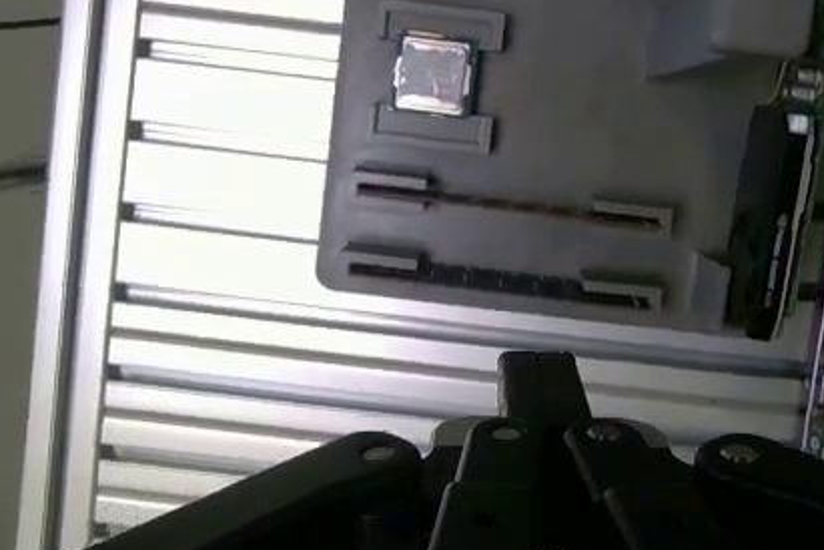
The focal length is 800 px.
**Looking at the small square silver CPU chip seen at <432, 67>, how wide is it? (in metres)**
0.034 metres.

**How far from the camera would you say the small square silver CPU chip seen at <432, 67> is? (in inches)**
13.9 inches.

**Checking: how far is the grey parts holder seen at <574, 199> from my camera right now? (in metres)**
0.368 metres.

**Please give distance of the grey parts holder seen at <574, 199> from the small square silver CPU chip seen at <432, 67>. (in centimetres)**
8.9 centimetres.

